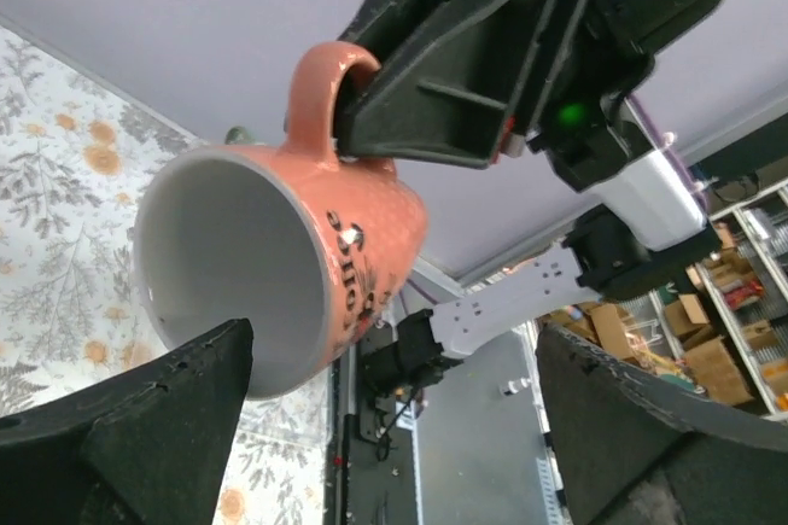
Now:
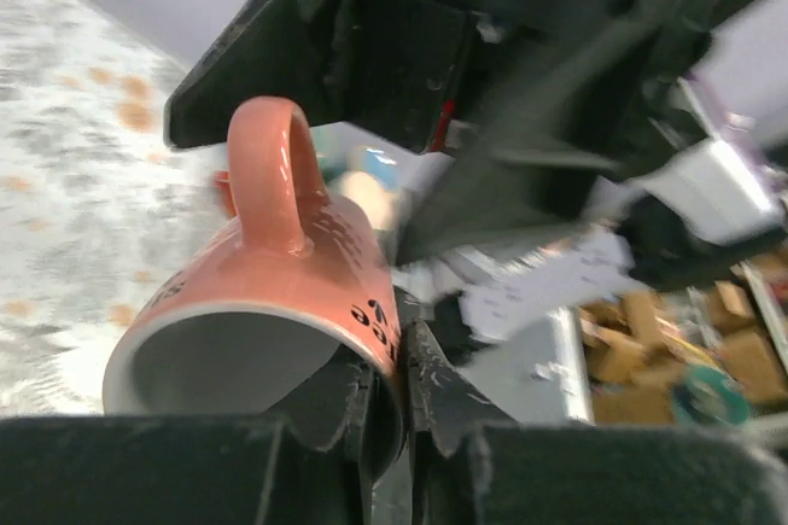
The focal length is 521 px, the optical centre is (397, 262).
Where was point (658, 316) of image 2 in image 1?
[627, 332]
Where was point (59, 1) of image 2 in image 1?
[27, 53]
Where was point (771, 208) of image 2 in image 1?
[701, 214]
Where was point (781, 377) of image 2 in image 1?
[746, 381]
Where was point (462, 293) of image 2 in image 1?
[433, 313]
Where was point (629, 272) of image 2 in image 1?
[581, 281]
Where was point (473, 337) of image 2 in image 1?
[443, 354]
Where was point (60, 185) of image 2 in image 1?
[31, 228]
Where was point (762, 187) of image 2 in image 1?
[692, 195]
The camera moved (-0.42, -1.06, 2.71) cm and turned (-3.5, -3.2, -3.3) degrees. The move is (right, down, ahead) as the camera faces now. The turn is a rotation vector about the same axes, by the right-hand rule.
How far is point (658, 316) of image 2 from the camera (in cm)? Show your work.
Match in image 1: (627, 332)
Lens distortion: small
Without the rotation = (627, 332) rotated by (3.5, 3.2, 3.3) degrees = (657, 315)
Shift in x = 657 - 658 = -1 px, too small to triangulate
Estimated depth ≈ 293.5 cm
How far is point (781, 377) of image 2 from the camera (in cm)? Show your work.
Match in image 1: (746, 381)
Lens distortion: small
Without the rotation = (746, 381) rotated by (3.5, 3.2, 3.3) degrees = (778, 373)
Shift in y = 373 - 377 = -4 px, too small to triangulate
Estimated depth ≈ 317.3 cm
